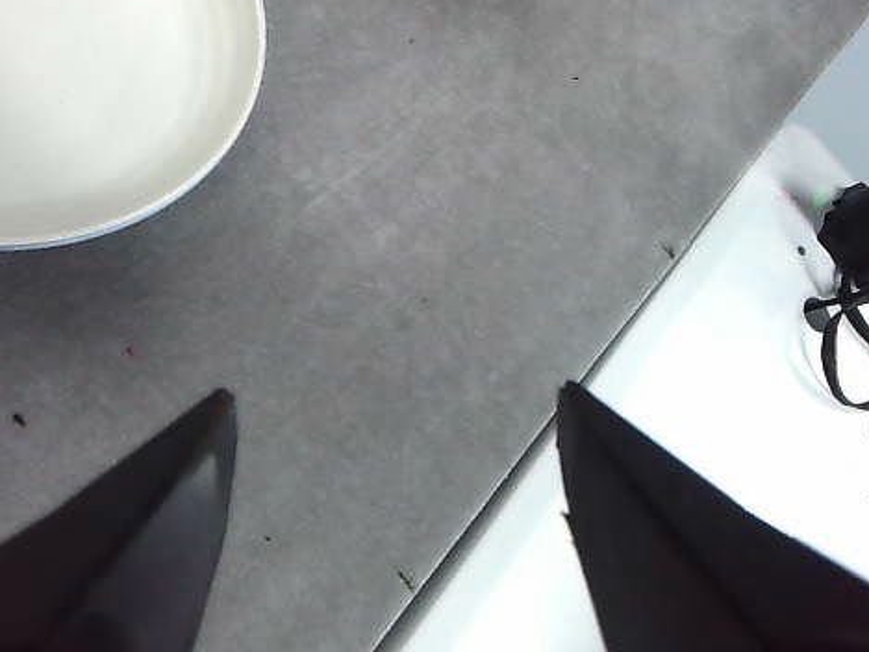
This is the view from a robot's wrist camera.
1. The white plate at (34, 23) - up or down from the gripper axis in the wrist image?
up
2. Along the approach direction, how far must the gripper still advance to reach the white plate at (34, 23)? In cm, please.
23.2 cm
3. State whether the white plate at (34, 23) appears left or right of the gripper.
left
